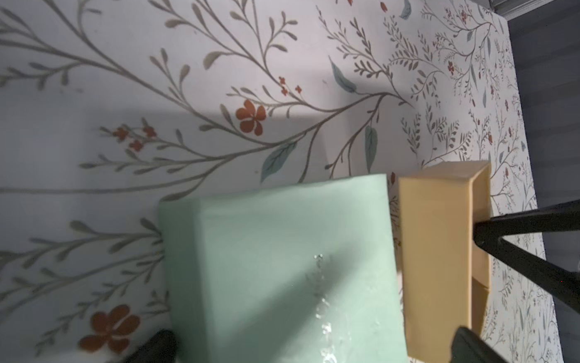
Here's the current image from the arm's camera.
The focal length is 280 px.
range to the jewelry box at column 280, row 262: 9.0 centimeters
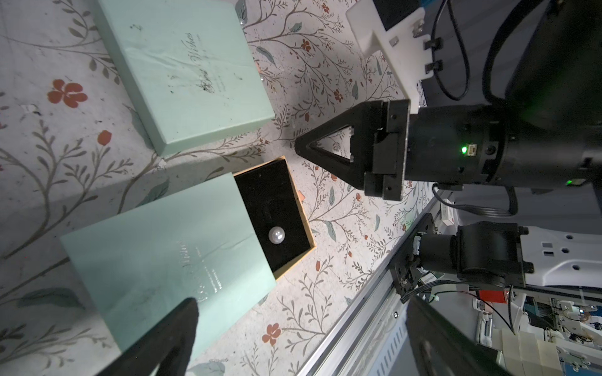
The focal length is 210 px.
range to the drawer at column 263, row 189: 17.7 centimeters
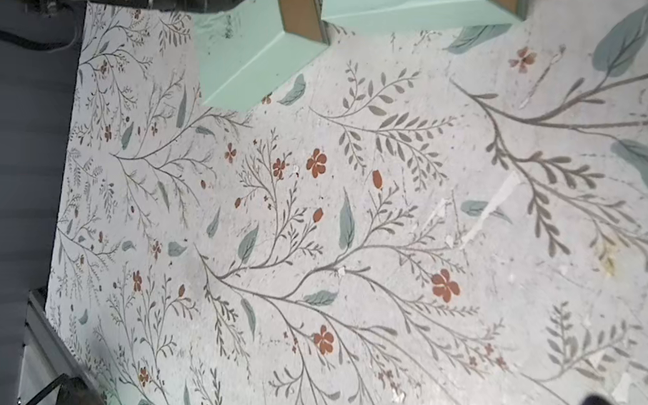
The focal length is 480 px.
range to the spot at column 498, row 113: 20.9 centimeters
